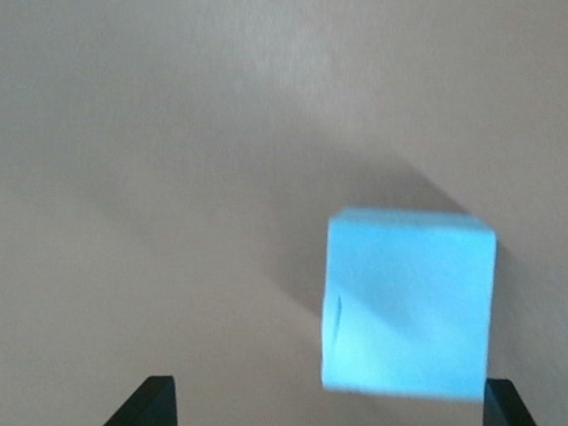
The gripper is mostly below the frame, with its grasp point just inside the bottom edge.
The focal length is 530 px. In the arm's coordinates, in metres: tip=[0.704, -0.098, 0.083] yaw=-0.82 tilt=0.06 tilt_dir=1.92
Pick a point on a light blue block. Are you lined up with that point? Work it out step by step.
Light blue block: at (410, 272)
Where the gripper would land: (338, 379)
Gap right in the picture ≈ 0.027 m
Gap up in the picture ≈ 0.039 m
Picture right, in the arm's axes = (cos(yaw), sin(yaw)) = (cos(-0.82), sin(-0.82)) = (0.682, -0.731)
Picture up, in the arm's axes = (-sin(yaw), cos(yaw)) = (0.731, 0.682)
Move = gap right · picture right + gap up · picture up = 0.027 · (0.682, -0.731) + 0.039 · (0.731, 0.682) = (0.047, 0.007) m
Goal = tip + move = (0.704, -0.098) + (0.047, 0.007) = (0.751, -0.091) m
Length of the move = √(0.047² + 0.007²) = 0.048 m
Lined up (within 0.02 m)? 0.048 ≥ 0.02, so no
